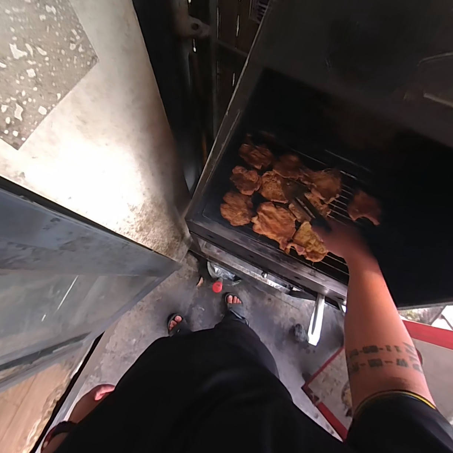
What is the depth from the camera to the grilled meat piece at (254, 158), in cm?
71.6
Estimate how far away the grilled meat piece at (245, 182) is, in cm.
69.1
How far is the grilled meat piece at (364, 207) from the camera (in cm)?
71.0
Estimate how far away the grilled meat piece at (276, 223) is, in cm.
66.7
